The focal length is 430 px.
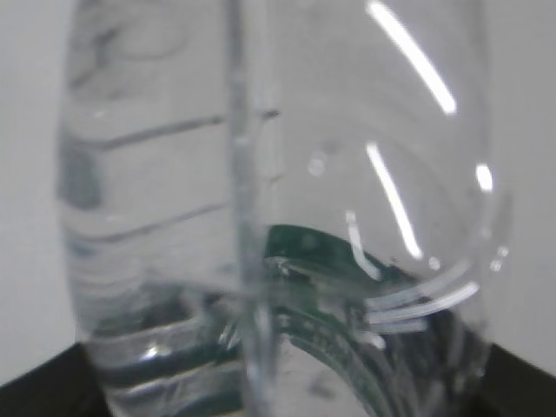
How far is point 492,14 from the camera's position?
13.02 inches

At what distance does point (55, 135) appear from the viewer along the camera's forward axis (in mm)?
410

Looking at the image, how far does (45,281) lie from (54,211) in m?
0.065

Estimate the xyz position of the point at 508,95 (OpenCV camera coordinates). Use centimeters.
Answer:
(17.3, -7.4, 32.5)

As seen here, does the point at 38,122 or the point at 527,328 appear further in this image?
the point at 38,122

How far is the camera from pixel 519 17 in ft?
1.026

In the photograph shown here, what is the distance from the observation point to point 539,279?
295 mm

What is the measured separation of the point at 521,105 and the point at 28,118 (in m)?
0.402

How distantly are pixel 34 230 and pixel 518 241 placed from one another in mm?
394

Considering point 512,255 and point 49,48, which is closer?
point 512,255

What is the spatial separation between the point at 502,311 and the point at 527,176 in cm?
9.9

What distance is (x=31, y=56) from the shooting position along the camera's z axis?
15.17 inches

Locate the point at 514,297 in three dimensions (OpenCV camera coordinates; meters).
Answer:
(0.166, 0.074, 0.304)

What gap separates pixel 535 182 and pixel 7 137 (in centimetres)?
40.6

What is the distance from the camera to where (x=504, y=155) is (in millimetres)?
325

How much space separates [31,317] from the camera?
37.0 centimetres

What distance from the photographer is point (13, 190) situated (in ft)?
1.154

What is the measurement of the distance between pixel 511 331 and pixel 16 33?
45.3 cm

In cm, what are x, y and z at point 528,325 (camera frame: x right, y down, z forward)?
(16.9, 9.0, 29.2)

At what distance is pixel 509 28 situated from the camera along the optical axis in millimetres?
321
